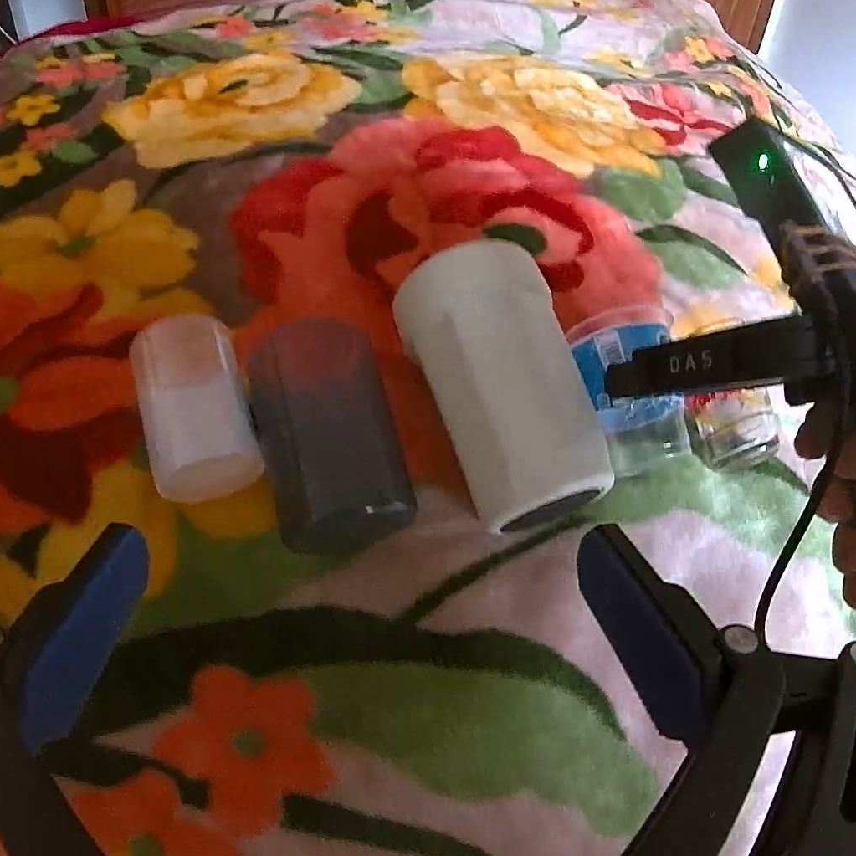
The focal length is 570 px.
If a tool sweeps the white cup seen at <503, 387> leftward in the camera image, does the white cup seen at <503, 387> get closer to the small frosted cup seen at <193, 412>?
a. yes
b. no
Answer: a
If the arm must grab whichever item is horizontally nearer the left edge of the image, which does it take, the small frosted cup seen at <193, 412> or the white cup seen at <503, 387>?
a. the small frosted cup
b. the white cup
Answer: a
